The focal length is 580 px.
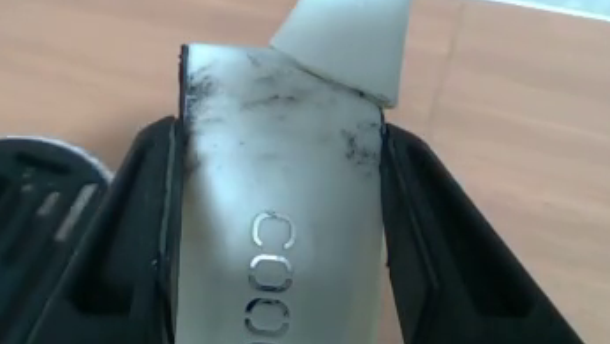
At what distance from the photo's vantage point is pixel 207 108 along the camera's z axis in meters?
0.124

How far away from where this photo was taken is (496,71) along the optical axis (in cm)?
60.0

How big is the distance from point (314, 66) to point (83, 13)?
63.0cm

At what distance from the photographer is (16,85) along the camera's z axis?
1.941 ft

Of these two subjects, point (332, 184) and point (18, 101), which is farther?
point (18, 101)

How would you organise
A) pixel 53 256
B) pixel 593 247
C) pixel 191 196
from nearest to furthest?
pixel 191 196 → pixel 53 256 → pixel 593 247

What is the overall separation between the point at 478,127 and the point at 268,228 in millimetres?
470

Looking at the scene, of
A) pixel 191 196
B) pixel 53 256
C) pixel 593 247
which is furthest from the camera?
pixel 593 247

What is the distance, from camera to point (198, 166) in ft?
0.400

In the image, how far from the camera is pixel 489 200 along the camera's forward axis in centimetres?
51.2

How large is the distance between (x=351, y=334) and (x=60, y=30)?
2.074 ft

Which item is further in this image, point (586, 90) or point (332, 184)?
point (586, 90)

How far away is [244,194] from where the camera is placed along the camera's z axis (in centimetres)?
12.2

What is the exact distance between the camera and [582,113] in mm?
570

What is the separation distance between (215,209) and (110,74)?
0.529 m

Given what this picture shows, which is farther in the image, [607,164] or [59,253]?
[607,164]

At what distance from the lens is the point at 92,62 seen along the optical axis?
61.3 cm

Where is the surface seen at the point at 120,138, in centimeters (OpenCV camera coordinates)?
(-17.9, -3.2, 54.1)

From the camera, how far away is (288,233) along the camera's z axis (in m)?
0.124

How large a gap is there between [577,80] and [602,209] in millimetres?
142

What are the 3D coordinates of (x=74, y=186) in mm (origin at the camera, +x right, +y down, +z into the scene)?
(-113, 7, 270)

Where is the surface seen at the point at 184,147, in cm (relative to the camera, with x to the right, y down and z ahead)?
(-2.6, -0.5, 12.2)

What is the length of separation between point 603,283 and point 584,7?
0.888ft
